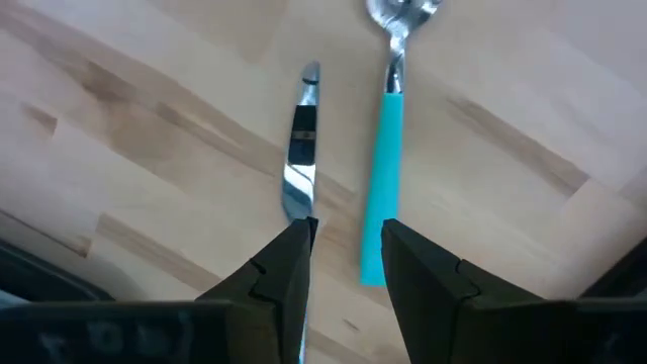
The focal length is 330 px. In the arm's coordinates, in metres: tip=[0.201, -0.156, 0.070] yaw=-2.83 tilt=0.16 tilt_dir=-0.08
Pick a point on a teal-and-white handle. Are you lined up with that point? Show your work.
Teal-and-white handle: at (387, 157)
Where the gripper would land: (362, 172)
Gap right in the image ≈ 0.014 m
Gap up in the image ≈ 0.011 m
Image right, in the arm's axes = (cos(yaw), sin(yaw)) = (cos(-2.83), sin(-2.83)) = (-0.952, -0.307)
Image up, in the arm's axes = (-sin(yaw), cos(yaw)) = (0.307, -0.952)
Move = gap right · image right + gap up · image up = 0.014 · (-0.952, -0.307) + 0.011 · (0.307, -0.952) = (-0.010, -0.015) m
Target = tip + move = (0.201, -0.156) + (-0.010, -0.015) = (0.191, -0.171) m
Distance to move = √((-0.010)² + (-0.015)²) = 0.018 m
Lined up (within 0.02 m)? 0.018 < 0.02, so yes
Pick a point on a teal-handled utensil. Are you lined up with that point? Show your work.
Teal-handled utensil: at (398, 15)
Where the gripper would land: (362, 172)
Gap right in the image ≈ 0.016 m
Gap up in the image ≈ 0.081 m
Image right, in the arm's axes = (cos(yaw), sin(yaw)) = (cos(-2.83), sin(-2.83)) = (-0.952, -0.307)
Image up, in the arm's axes = (-sin(yaw), cos(yaw)) = (0.307, -0.952)
Move = gap right · image right + gap up · image up = 0.016 · (-0.952, -0.307) + 0.081 · (0.307, -0.952) = (0.010, -0.082) m
Target = tip + move = (0.201, -0.156) + (0.010, -0.082) = (0.211, -0.238) m
Distance to move = √(0.010² + (-0.082)²) = 0.083 m
Lined up (within 0.02 m)? 0.083 ≥ 0.02, so no
